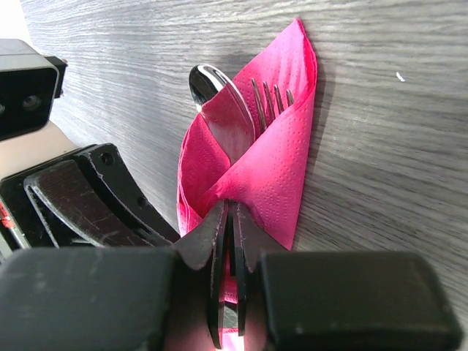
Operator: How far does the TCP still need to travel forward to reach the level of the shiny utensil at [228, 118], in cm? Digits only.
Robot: 2.1
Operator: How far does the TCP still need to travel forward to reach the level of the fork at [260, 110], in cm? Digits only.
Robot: 1.5
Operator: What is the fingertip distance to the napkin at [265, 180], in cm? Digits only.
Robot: 3.9
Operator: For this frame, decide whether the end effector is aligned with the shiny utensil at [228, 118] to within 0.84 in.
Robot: No
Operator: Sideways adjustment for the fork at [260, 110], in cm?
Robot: right: 1.3
